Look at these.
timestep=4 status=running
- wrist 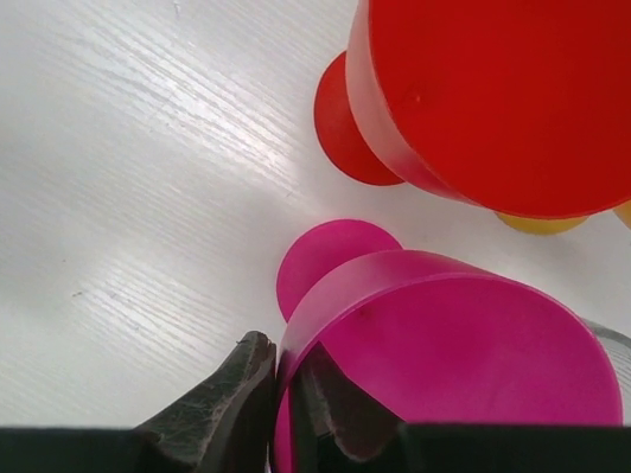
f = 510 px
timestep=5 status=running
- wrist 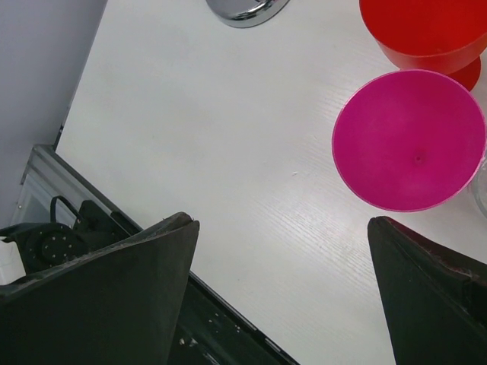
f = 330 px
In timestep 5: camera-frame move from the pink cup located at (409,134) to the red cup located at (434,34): 2 centimetres to the right, 8 centimetres up and 1 centimetre back
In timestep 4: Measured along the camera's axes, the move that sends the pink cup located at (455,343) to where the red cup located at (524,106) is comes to 2 centimetres to the right, 8 centimetres up and 0 centimetres back.
